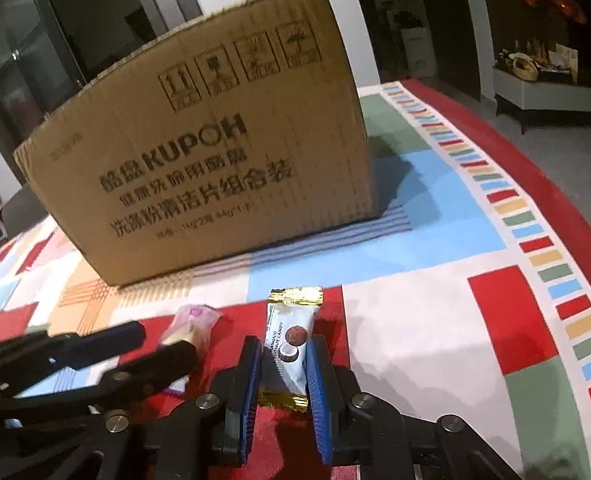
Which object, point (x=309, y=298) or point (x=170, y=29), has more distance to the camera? Point (x=170, y=29).
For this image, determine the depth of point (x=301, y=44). ~12.6 cm.
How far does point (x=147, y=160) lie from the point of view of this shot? ~16.0 cm.
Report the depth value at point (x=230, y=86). ~13.8 cm.
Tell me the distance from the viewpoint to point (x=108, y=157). ~15.4 cm.
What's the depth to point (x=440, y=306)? ~14.0 cm.
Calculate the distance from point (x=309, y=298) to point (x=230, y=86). ~11.3 cm.
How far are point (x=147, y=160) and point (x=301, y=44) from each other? ~10.9 cm.
